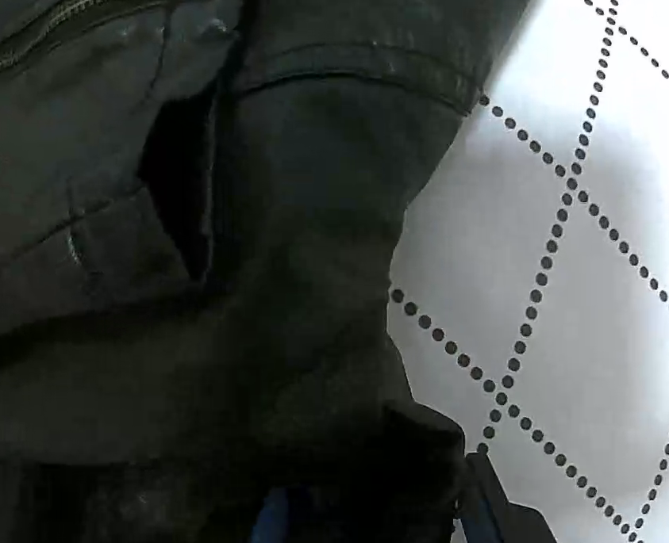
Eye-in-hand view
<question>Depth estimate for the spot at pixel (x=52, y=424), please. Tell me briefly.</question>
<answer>The depth is 9.0 centimetres.</answer>
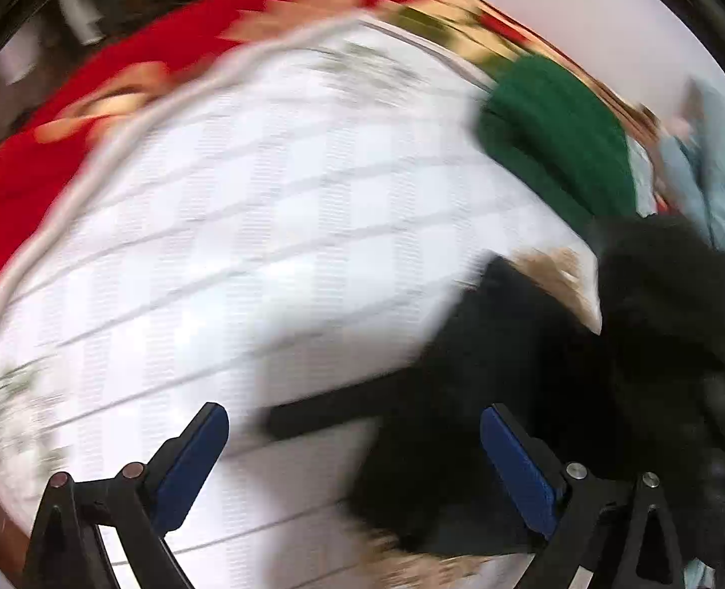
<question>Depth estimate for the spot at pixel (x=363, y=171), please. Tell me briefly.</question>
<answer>The depth is 23.5 centimetres.</answer>
